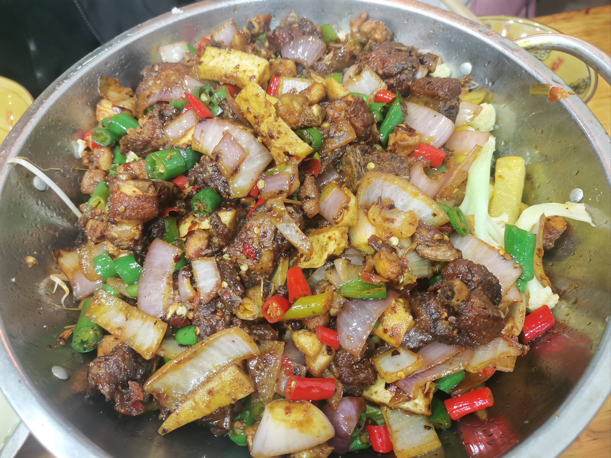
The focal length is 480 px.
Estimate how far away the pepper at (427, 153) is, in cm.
29.1
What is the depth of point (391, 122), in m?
0.30
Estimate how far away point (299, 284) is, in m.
0.23
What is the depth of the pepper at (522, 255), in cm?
29.1
